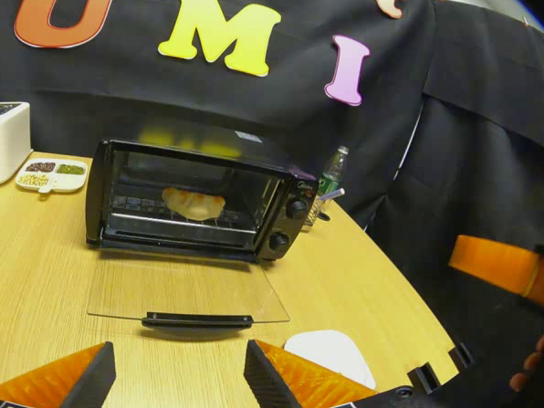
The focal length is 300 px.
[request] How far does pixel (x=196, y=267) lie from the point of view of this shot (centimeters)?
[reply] Approximately 41.1 cm.
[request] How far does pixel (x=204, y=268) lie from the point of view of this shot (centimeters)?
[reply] Approximately 41.6 cm.
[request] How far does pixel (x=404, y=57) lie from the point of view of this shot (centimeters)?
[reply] Approximately 88.9 cm.
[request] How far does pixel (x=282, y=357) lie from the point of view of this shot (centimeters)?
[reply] Approximately 12.4 cm.
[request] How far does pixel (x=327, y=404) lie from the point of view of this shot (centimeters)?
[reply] Approximately 8.3 cm.
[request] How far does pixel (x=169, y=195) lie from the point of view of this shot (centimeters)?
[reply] Approximately 40.5 cm.
